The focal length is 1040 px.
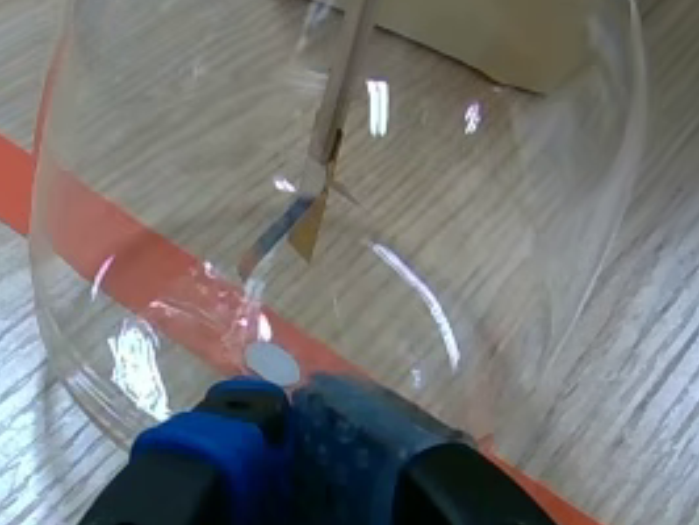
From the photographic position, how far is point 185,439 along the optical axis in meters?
0.108

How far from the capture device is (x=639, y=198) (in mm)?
265

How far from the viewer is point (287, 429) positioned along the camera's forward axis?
0.405 feet

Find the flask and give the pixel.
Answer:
(342, 124)

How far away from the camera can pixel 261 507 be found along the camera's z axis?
11.6 cm

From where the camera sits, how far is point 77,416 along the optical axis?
18.4 cm

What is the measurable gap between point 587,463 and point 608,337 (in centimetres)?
3.5

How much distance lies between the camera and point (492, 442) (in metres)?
0.201

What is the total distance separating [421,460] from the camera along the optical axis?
0.104 meters

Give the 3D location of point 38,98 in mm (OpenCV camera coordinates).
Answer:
(-75, -40, 248)

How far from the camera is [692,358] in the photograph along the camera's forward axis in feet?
0.749

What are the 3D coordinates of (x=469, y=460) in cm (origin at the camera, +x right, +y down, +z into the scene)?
(1.2, 2.0, 10.5)
